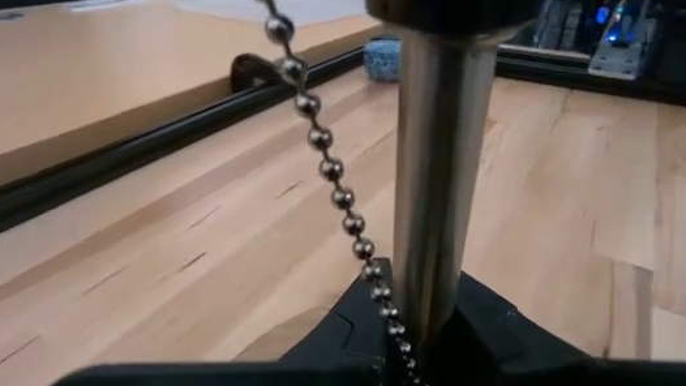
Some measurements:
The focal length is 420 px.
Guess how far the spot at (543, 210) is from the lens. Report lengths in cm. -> 28.4 centimeters
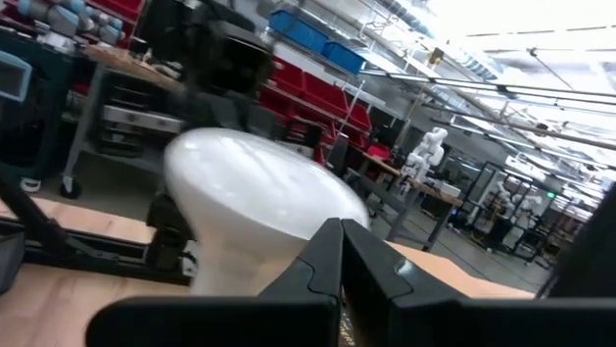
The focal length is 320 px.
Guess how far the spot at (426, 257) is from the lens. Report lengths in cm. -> 124.4 centimeters
